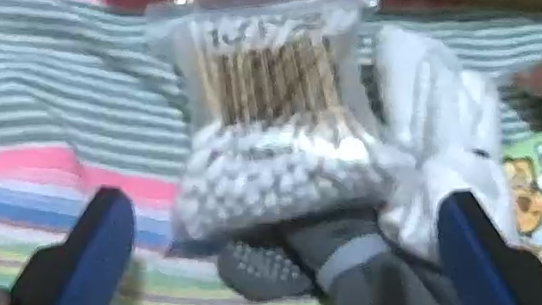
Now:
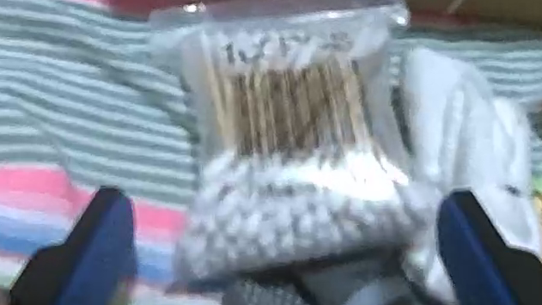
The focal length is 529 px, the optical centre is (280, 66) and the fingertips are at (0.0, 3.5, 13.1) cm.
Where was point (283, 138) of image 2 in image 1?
[262, 109]
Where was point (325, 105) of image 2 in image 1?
[299, 79]
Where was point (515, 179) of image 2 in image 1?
[483, 142]
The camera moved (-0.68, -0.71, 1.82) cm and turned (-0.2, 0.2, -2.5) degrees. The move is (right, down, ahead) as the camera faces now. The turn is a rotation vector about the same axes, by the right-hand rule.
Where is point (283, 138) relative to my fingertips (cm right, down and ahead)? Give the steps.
Match in image 1: (262, 109)
Lens distortion: small
Corrected for the turn = (262, 109) rotated by (0.2, -0.2, 2.5) degrees = (258, 106)
Shift in y = 106 - 138 = -32 px
Pixels from centre = 106 - 66 = 40 px
Depth = (focal length * move down - pixels from centre * move ahead) / shift = (529 * (-0.71) - 40 * 1.82) / (-32) = (-375.59 - 72.8) / (-32) = -448.39 / (-32) = 14.0 cm
Right of the camera = (x - centre x) * depth / focal length = (283 - 280) * 14.0 / 529 = 0.1 cm
Down from the camera = (y - centre y) * depth / focal length = (138 - 66) * 14.0 / 529 = 1.9 cm
Offset = (right, down, depth) - fingertips = (0.1, 1.9, 14.0) - (0.0, 3.5, 13.1) = (0.1, -1.6, 0.9) cm
Between the fingers? maybe
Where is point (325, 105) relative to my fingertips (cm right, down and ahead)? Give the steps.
Match in image 1: (299, 79)
Lens distortion: small
Corrected for the turn = (299, 79) rotated by (0.2, -0.2, 2.5) degrees = (297, 78)
Shift in x = 297 - 325 = -28 px
Pixels from centre = 297 - 280 = 17 px
Depth = (focal length * move right - pixels from centre * move ahead) / shift = (529 * (-0.68) - 17 * 1.82) / (-28) = (-359.72 - 30.94) / (-28) = -390.66 / (-28) = 14.0 cm
Right of the camera = (x - centre x) * depth / focal length = (325 - 280) * 14.0 / 529 = 1.2 cm
Down from the camera = (y - centre y) * depth / focal length = (105 - 66) * 14.0 / 529 = 1.0 cm
Offset = (right, down, depth) - fingertips = (1.2, 1.0, 14.0) - (0.0, 3.5, 13.1) = (1.2, -2.5, 0.9) cm
Between the fingers? no
